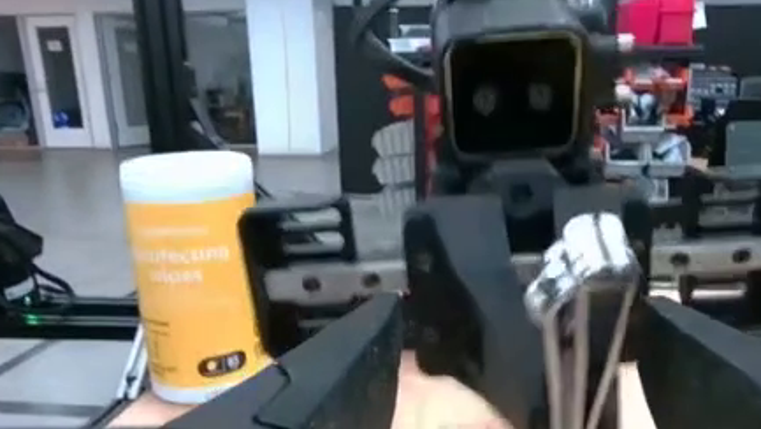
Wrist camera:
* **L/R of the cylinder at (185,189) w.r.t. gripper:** Left.
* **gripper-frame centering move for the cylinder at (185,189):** 23.4cm left, 8.4cm down.
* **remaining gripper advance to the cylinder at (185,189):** 34.1cm.
